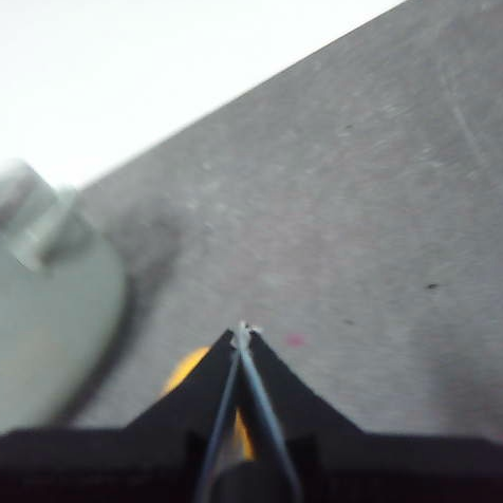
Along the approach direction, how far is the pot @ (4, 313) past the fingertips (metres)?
About 0.174 m along the axis.
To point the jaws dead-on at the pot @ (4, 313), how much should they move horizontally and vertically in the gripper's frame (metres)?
Move 0.159 m left and 0.082 m down.
